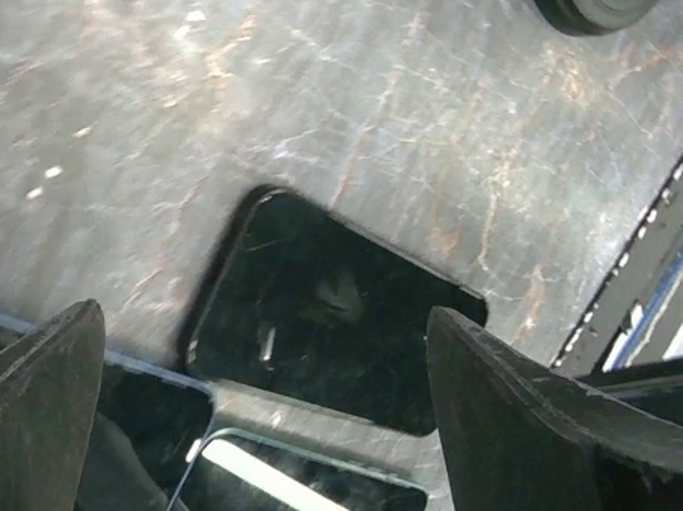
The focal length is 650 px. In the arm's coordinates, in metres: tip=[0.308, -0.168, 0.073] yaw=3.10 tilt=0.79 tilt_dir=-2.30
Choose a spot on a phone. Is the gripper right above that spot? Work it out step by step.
Phone: at (315, 306)
Going straight down, the gripper lands at: (151, 248)
Gap right in the picture ≈ 0.061 m
Gap up in the picture ≈ -0.032 m
Picture right, in the arm's axes = (cos(yaw), sin(yaw)) = (cos(3.10), sin(3.10)) = (-0.999, 0.042)
Picture up, in the arm's axes = (-sin(yaw), cos(yaw)) = (-0.042, -0.999)
Move = gap right × picture right + gap up × picture up = 0.061 × (-0.999, 0.042) + (-0.032) × (-0.042, -0.999) = (-0.060, 0.035) m
Target = tip + move = (0.308, -0.168) + (-0.060, 0.035) = (0.248, -0.133) m
Distance to move = √((-0.060)² + 0.035²) = 0.069 m
Lined up (within 0.02 m)? 0.069 ≥ 0.02, so no
